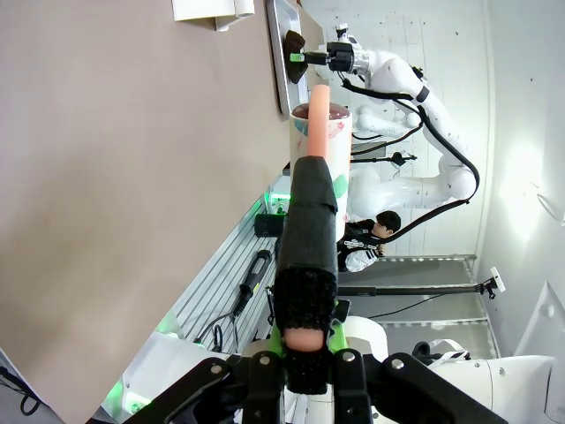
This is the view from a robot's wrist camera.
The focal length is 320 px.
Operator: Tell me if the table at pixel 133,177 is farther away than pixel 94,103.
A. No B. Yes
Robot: B.
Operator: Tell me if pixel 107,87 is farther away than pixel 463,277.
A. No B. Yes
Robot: A.
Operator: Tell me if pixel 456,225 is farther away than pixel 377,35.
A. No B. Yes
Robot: B.
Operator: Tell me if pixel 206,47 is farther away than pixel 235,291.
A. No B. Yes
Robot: A.
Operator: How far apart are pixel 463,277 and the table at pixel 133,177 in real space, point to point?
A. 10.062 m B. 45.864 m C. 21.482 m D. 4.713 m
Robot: D.
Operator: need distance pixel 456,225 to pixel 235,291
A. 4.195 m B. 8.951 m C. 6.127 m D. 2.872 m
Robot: A.
